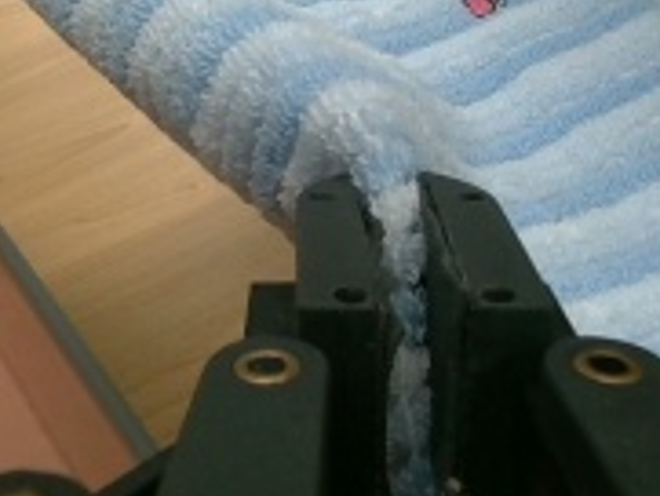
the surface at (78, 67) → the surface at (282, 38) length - 36.1 centimeters
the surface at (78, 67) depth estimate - 45.4 centimeters
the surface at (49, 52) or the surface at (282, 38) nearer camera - the surface at (282, 38)
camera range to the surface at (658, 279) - 15.6 centimeters
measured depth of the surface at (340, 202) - 10.2 centimeters
